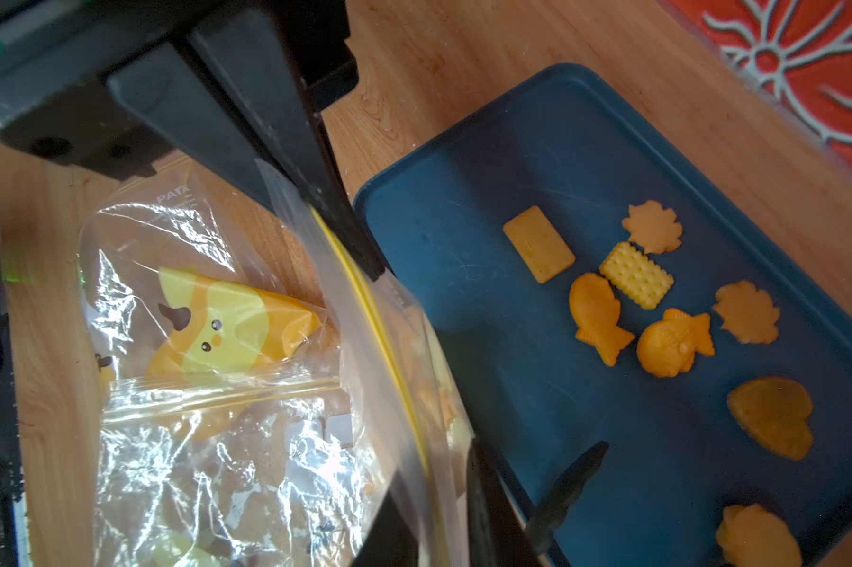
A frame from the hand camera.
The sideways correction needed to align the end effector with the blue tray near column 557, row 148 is 4.0 in right.
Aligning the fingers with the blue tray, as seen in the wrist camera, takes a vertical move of 2.2 in up.
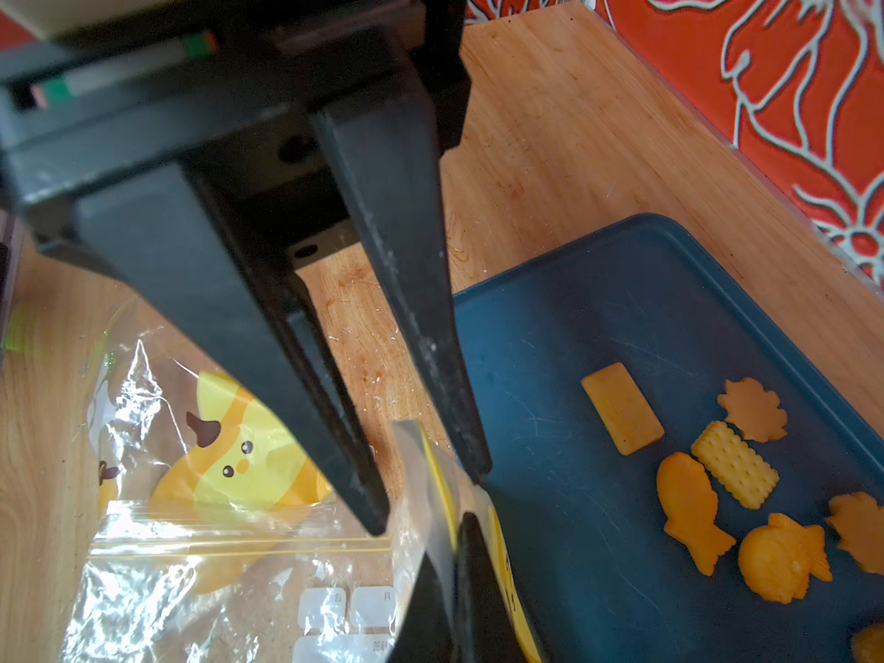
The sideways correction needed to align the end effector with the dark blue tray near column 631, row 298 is 5.8 in right.
